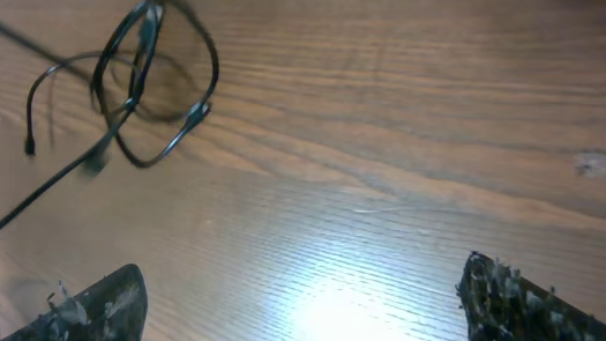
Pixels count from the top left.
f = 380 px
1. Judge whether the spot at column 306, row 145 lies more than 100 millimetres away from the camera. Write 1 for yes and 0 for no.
1
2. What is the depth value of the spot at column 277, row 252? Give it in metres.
0.313 metres.
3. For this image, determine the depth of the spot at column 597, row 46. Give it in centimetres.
22.1 centimetres.
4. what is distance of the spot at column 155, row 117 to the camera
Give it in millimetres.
362 millimetres.
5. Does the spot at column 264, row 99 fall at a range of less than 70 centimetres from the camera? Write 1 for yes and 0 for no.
1
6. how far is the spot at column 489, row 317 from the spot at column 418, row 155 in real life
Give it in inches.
7.4 inches.
